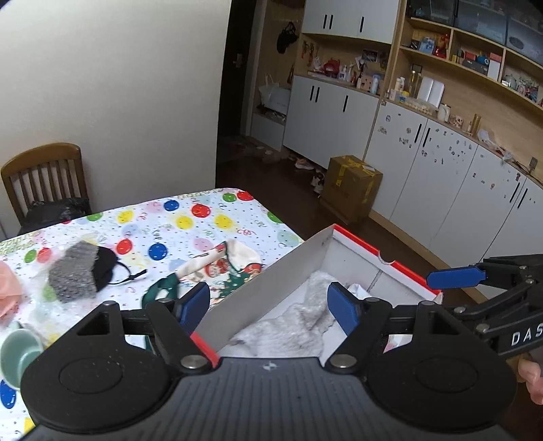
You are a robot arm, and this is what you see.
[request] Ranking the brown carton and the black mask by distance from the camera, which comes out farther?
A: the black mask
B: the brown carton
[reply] B
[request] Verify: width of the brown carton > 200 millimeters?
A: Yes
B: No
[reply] A
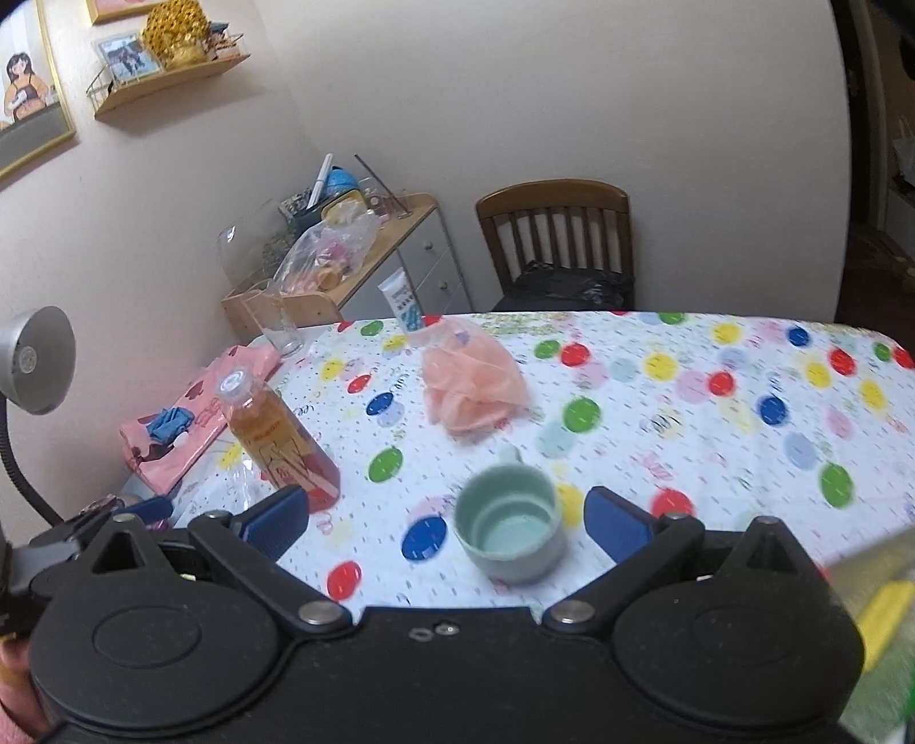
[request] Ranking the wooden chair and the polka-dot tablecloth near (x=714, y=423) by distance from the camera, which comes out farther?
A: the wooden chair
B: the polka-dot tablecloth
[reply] A
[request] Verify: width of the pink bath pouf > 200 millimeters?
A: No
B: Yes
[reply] A
